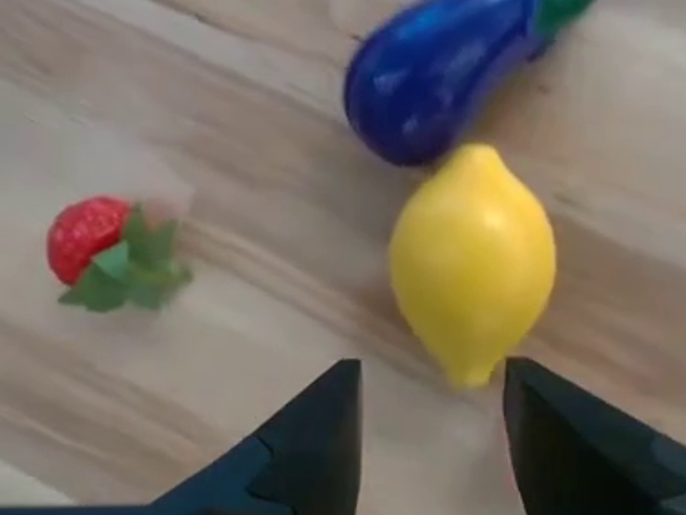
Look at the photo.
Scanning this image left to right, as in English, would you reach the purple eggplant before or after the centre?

after

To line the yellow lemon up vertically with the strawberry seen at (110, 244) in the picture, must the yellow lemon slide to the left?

yes

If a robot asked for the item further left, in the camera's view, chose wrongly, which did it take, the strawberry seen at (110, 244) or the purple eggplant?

the purple eggplant

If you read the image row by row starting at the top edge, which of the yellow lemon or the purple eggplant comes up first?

the purple eggplant

